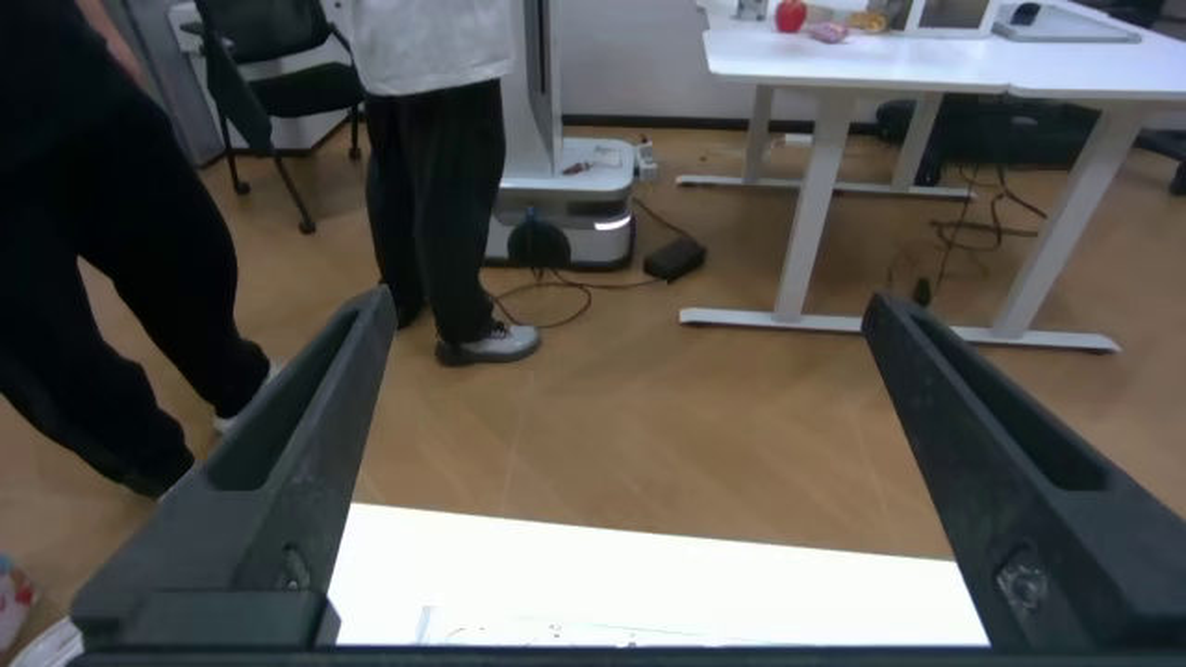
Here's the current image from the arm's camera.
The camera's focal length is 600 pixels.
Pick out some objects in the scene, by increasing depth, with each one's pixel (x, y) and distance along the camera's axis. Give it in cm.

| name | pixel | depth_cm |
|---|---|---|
| black power adapter | [921, 293] | 178.7 |
| white mobile robot base | [582, 188] | 179.4 |
| black power adapter | [682, 256] | 191.4 |
| black office chair | [234, 34] | 214.2 |

